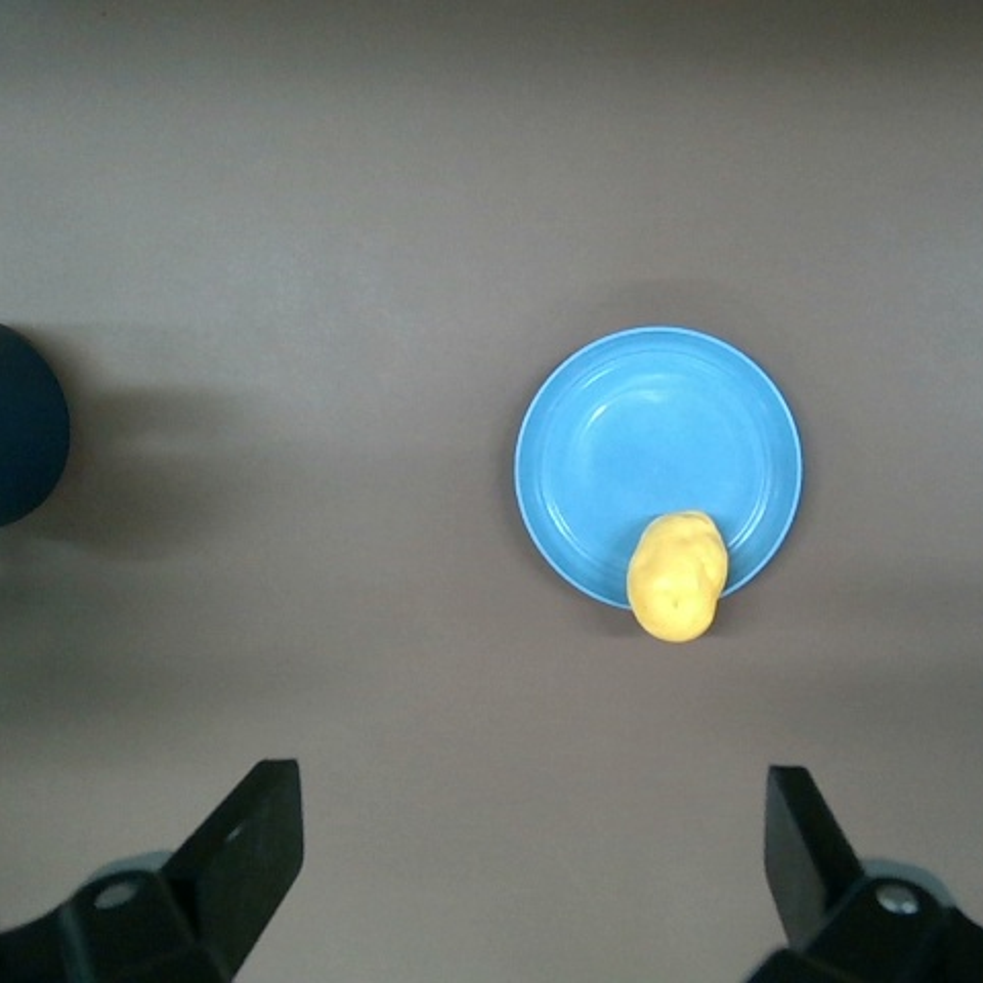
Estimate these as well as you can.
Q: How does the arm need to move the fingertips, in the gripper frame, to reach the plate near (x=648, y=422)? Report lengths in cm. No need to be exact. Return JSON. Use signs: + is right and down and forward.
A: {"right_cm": 5, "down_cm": -6, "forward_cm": 42}
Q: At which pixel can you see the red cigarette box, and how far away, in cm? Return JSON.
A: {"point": null, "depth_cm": null}
